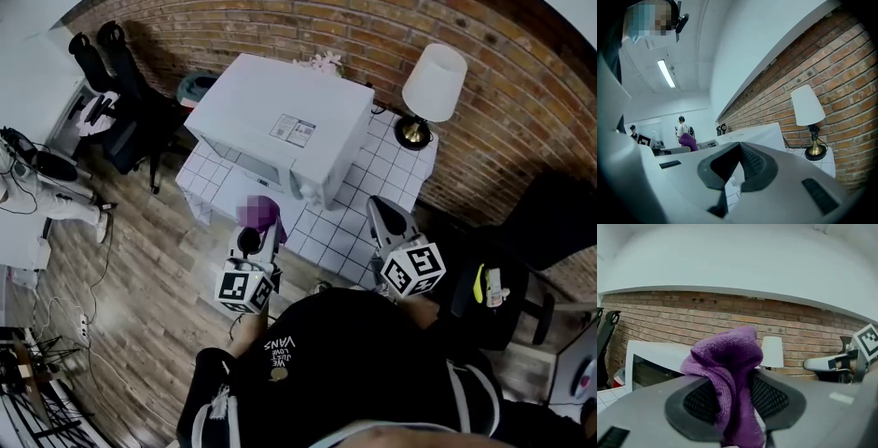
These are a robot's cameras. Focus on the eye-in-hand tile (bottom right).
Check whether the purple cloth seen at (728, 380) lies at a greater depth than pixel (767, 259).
No
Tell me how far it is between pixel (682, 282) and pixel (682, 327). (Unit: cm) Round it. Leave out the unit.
36
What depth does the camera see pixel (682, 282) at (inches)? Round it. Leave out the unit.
24
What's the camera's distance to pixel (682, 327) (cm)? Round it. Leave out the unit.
72
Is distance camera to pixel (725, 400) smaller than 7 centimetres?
No
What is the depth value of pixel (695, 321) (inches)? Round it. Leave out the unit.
28
